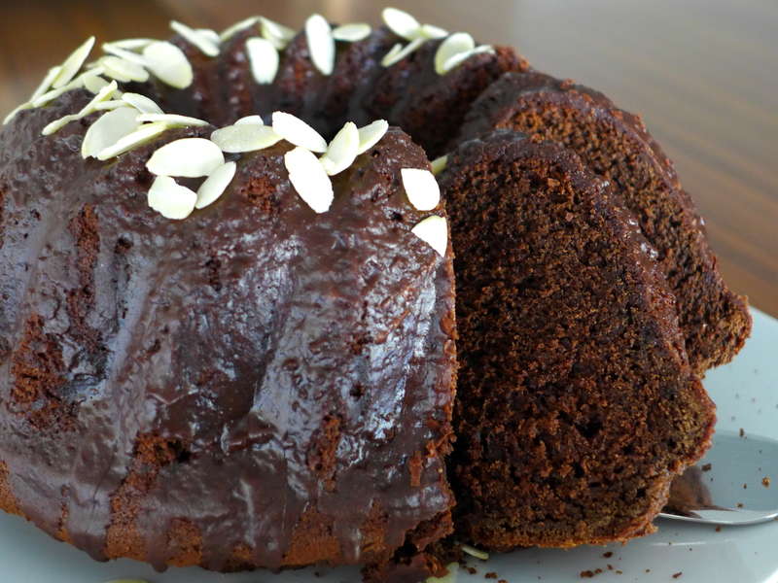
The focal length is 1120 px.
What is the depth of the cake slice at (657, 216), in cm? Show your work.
Opposite edges: (493, 85), (750, 335)
Actual size ~ 10.2 cm
Size in the image = sqrt((750 - 493)**2 + (335 - 85)**2) = 359 px
Distance from the camera = focal length * actual size / size in the image = 1120 * 10.2 / 359 = 31.8 cm
